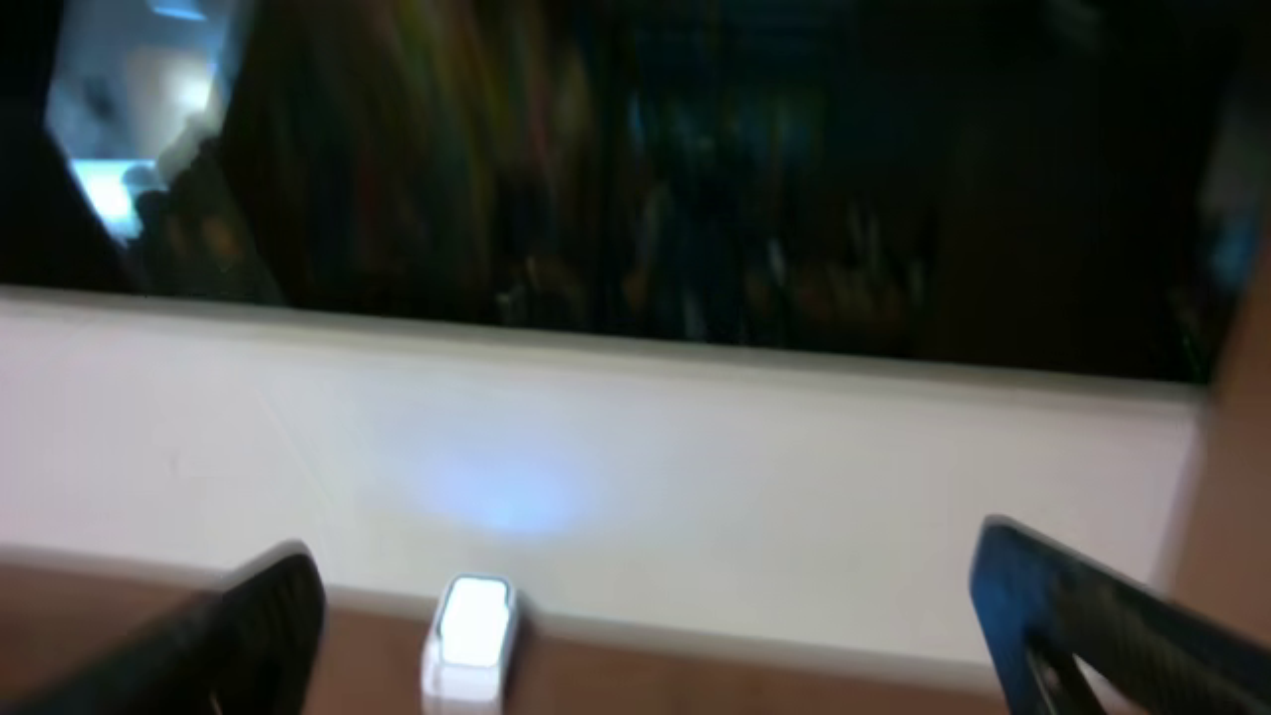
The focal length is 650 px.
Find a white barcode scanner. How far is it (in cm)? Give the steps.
Location: (473, 622)
Edge pixels: (427, 639), (511, 654)
Size in the image = sqrt((511 - 427)**2 + (654 - 639)**2) = 85 px
Real size ~ 9.8 cm
Depth = focal length * real size / size in the image = 650 * 9.8 / 85 = 74.9 cm
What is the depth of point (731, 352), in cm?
72.5
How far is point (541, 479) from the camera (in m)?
0.79
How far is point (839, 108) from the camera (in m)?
0.64
